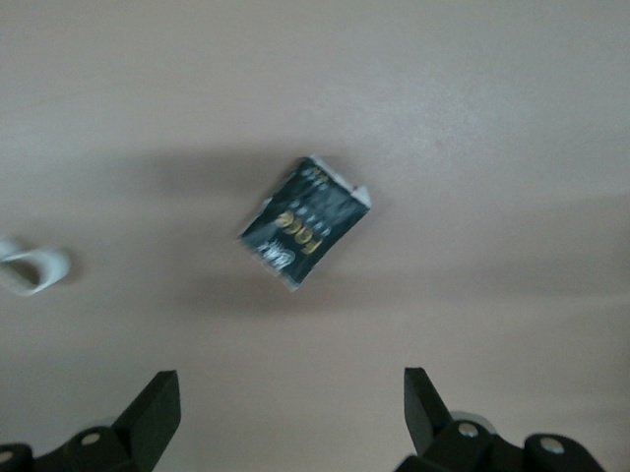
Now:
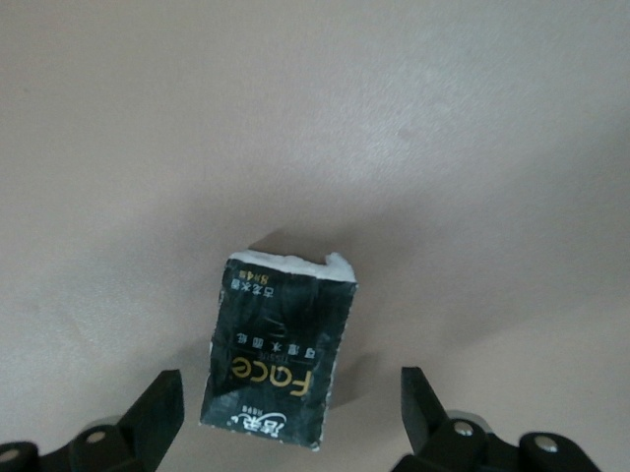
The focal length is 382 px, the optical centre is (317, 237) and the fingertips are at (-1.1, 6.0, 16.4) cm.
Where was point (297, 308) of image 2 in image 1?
[334, 204]
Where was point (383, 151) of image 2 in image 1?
[421, 146]
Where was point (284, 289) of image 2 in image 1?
[333, 190]
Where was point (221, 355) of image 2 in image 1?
[275, 208]
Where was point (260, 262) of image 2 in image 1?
[324, 168]
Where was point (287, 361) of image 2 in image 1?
[312, 229]
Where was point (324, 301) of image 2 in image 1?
[348, 209]
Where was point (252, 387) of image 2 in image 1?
[284, 234]
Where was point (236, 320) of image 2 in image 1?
[296, 192]
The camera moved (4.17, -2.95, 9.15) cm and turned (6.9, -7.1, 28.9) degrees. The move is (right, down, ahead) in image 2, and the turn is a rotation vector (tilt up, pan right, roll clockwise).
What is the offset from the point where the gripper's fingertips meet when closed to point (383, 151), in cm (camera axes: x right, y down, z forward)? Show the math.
Same point in image 1: (421, 146)
Lens distortion: small
Without the rotation = (421, 146) rotated by (-6.9, 7.1, -28.9) degrees = (421, 139)
Disparity in x = 421 − 383 = 38 px
Pixels from centre = 421 − 317 = 104 px
Depth = (focal length × move right − pixels from centre × move ahead) / disparity = (382 × 4.17 − 104 × 9.15) / 38 = (1592.94 − 951.6) / 38 = 641.34 / 38 = 16.9 cm
Right of the camera = (x − centre x) × depth / focal length = (383 − 317) × 16.9 / 382 = 2.9 cm
Down from the camera = (y − centre y) × depth / focal length = (151 − 237) × 16.9 / 382 = -3.8 cm
Offset = (right, down, depth) − fingertips = (2.9, -3.8, 16.9) − (-1.1, 6.0, 16.4) = (4.0, -9.8, 0.5) cm
Between the fingers? no
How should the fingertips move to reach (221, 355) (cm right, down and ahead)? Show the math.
Same point in image 1: (275, 208)
Lens distortion: small
Without the rotation = (275, 208) rotated by (-6.9, 7.1, -28.9) degrees = (323, 264)
Disparity in x = 323 − 221 = 102 px
Pixels from centre = 323 − 317 = 6 px
Depth = (focal length × move right − pixels from centre × move ahead) / disparity = (382 × 4.17 − 6 × 9.15) / 102 = (1592.94 − 54.9) / 102 = 1538.04 / 102 = 15.1 cm
Right of the camera = (x − centre x) × depth / focal length = (221 − 317) × 15.1 / 382 = -3.8 cm
Down from the camera = (y − centre y) × depth / focal length = (355 − 237) × 15.1 / 382 = 4.7 cm
Offset = (right, down, depth) − fingertips = (-3.8, 4.7, 15.1) − (-1.1, 6.0, 16.4) = (-2.7, -1.3, -1.3) cm
Between the fingers? maybe
